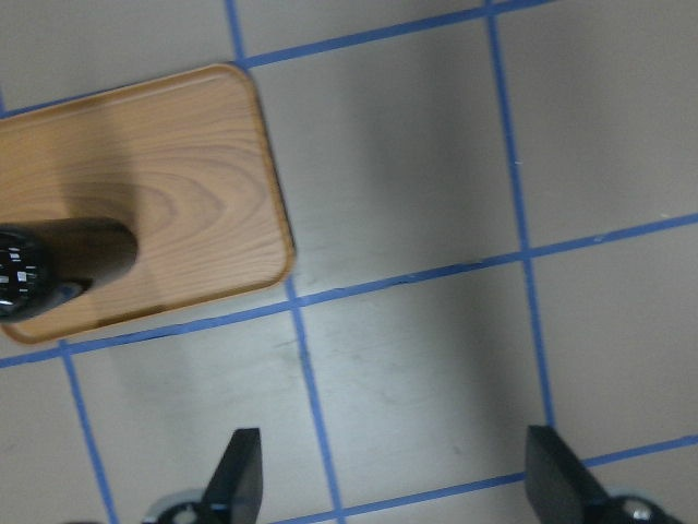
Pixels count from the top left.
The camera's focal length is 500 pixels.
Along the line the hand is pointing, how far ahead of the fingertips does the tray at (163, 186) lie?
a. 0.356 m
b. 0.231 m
a.
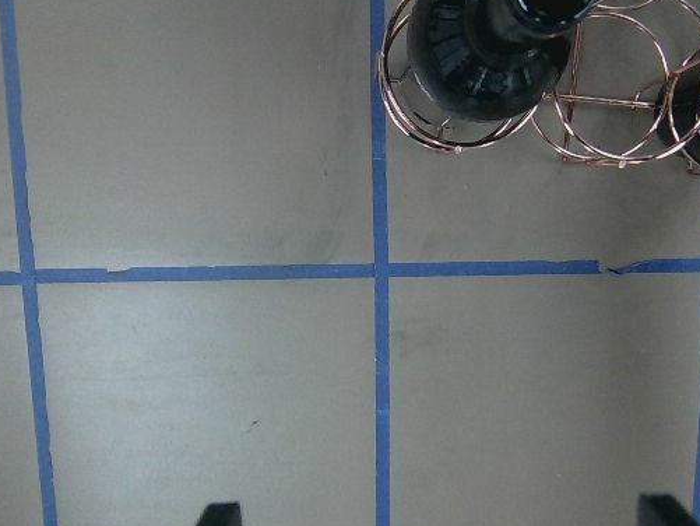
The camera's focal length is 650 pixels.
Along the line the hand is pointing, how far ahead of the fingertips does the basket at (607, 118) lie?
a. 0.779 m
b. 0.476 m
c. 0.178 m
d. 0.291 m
d.
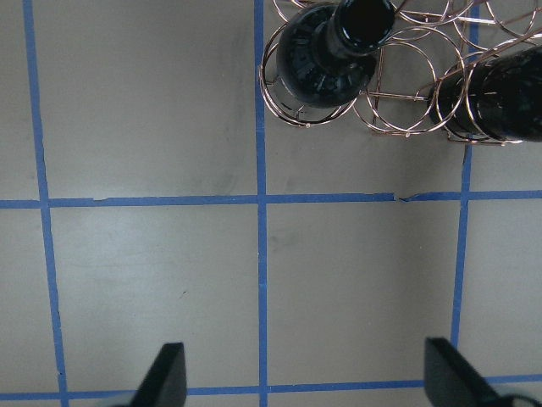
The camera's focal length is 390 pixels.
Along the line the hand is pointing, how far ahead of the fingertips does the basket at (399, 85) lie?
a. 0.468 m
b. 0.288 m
b.
